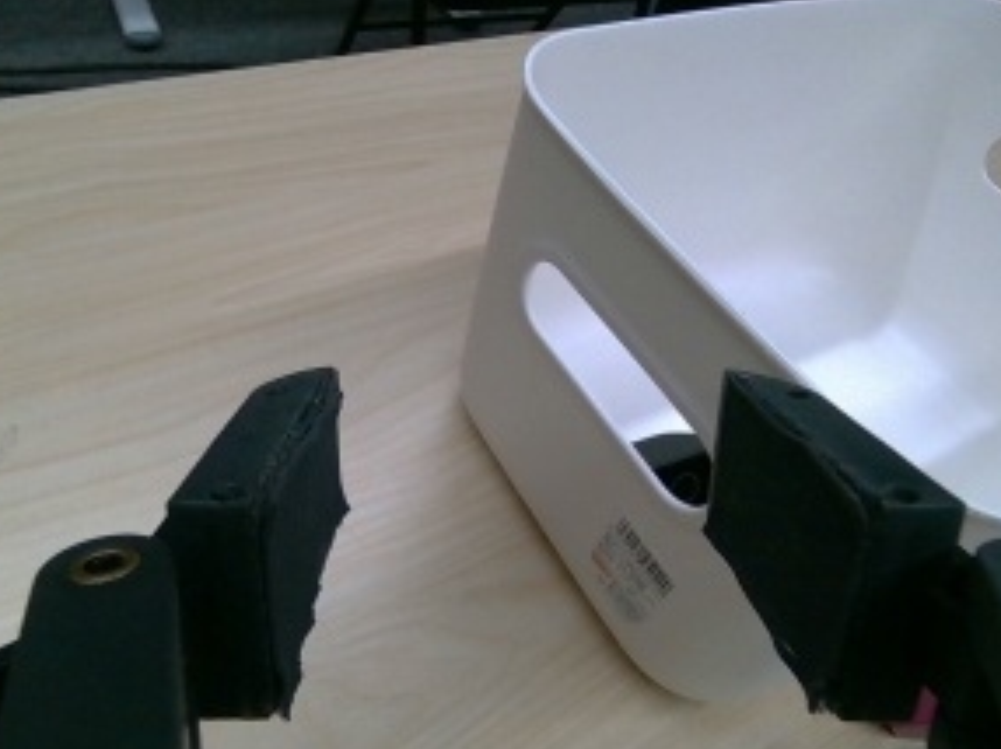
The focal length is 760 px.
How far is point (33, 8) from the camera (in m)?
1.562
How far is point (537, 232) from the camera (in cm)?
21.9
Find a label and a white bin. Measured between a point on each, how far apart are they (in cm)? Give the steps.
Label: at (631, 575), depth: about 23.1 cm
White bin: at (757, 215), depth: about 36.2 cm
Offset across the image: about 16.6 cm
Depth offset = 36.2 - 23.1 = 13.1 cm
Straight-line distance = sqrt(offset across the image^2 + depth offset^2) = sqrt(16.6^2 + 13.1^2) = 21.1 cm
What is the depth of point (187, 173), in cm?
38.0
